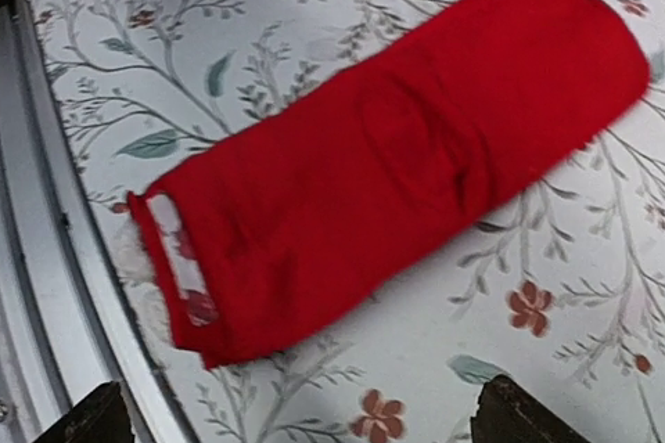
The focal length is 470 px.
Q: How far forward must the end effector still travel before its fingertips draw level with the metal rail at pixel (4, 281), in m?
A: 0.088
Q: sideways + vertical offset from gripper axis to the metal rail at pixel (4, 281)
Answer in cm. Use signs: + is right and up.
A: -14.1, -4.4
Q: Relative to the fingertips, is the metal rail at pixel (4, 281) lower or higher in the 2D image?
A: higher
